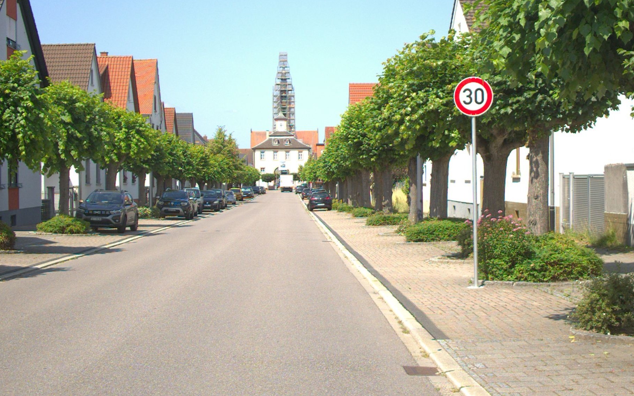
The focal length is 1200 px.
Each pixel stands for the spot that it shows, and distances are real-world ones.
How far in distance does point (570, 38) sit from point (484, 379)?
11.8 feet

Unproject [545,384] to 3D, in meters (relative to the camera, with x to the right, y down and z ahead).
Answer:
(1.90, 1.54, 10.00)

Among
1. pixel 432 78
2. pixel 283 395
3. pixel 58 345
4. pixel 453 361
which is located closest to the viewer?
pixel 283 395

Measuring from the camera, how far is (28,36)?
48270mm

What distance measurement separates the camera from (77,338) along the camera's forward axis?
520 inches

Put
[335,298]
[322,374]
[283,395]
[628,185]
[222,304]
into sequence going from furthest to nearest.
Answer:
[628,185], [335,298], [222,304], [322,374], [283,395]

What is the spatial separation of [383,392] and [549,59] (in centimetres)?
327

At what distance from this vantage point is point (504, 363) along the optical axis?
11.2 m

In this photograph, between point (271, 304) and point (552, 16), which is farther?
point (271, 304)

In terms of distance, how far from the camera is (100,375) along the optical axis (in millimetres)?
10295

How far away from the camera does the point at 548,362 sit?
36.5 ft

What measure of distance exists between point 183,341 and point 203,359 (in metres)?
1.40

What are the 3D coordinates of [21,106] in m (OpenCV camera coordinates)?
(-7.09, -2.18, 28.82)

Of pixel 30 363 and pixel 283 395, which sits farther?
pixel 30 363

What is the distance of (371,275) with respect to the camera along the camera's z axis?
77.1 feet

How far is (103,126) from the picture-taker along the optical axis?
4117 centimetres

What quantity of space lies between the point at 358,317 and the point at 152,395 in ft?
21.3

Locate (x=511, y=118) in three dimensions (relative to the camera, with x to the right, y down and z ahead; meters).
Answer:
(3.02, -1.23, 18.65)

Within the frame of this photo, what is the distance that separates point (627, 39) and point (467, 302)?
769 centimetres

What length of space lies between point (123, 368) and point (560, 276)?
9484 mm

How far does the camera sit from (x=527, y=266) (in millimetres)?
18503

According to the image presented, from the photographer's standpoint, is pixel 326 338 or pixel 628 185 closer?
pixel 326 338

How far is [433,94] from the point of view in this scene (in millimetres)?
23834
